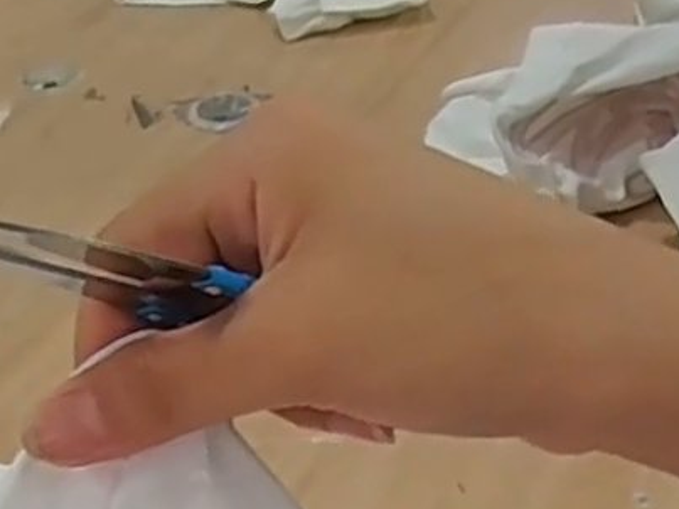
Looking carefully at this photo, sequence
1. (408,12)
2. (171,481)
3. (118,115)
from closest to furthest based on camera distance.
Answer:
(171,481) < (118,115) < (408,12)

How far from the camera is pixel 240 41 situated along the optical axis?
1.025m

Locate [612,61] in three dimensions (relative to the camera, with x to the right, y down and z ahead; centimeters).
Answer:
(19.2, -13.6, 75.0)

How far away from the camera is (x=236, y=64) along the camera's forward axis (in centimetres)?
99.5

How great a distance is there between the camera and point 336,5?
3.375ft

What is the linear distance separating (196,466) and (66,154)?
0.744 metres

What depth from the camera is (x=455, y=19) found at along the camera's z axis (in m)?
1.058

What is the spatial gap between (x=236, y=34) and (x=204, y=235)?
0.868 metres

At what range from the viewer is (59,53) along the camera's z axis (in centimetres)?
104.1

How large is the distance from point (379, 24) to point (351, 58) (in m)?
0.076

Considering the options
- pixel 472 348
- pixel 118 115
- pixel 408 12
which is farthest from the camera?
pixel 408 12

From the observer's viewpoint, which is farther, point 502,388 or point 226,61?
point 226,61

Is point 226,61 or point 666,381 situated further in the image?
point 226,61

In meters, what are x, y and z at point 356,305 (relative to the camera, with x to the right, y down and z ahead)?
(0.003, 0.009, 0.181)

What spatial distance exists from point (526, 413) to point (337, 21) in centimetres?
89.3

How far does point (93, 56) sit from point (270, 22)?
18.0 cm

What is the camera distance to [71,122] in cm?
93.6

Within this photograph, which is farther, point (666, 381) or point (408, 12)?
point (408, 12)

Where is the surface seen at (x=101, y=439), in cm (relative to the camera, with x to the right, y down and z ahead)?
(-4.4, 3.4, 19.4)

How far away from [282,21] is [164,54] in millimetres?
121

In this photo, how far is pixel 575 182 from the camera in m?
0.742

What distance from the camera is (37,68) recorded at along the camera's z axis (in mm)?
1014

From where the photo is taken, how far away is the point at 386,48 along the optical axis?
1.023 metres
